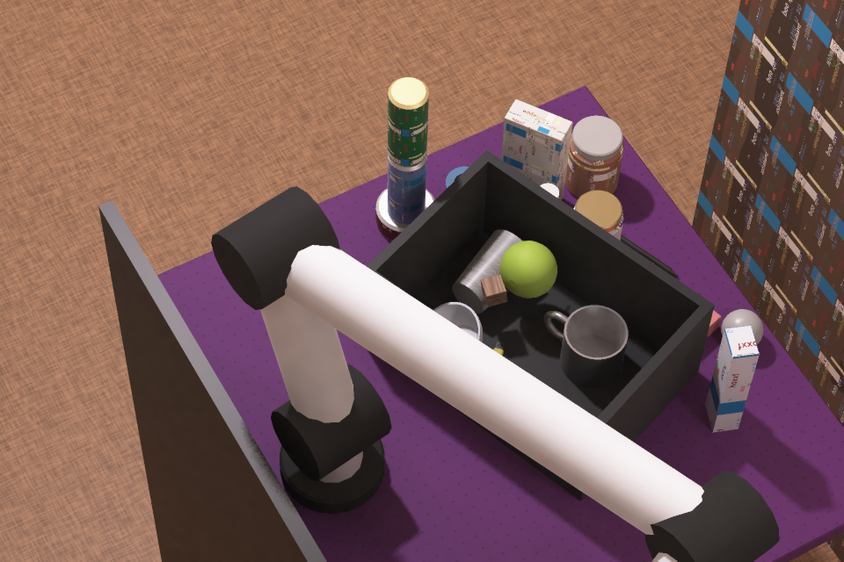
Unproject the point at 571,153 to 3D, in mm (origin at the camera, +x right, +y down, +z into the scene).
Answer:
(208, -179, 3112)

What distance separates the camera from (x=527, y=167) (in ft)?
10.145

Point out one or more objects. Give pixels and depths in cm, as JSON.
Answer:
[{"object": "box", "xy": [731, 378], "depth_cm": 285.5}]

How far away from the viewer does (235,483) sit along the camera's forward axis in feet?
9.375

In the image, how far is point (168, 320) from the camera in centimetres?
281.9

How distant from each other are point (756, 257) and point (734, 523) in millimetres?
1215

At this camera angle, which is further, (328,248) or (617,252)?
(617,252)

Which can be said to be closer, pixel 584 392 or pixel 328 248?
pixel 328 248

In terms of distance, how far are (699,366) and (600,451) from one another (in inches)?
19.77

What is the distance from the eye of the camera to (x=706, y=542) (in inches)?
98.58

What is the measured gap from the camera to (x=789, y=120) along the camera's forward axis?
3.372 metres

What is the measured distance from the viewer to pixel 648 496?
2.534 metres

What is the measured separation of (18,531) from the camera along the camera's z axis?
12.728ft

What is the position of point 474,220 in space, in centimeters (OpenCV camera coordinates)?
(7.2, -8.3, 308.6)

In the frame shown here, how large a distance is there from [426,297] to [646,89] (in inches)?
58.61

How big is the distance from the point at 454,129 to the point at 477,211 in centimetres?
131.5

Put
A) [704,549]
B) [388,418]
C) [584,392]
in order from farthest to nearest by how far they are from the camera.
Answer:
1. [584,392]
2. [388,418]
3. [704,549]

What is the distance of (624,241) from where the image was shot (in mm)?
3127
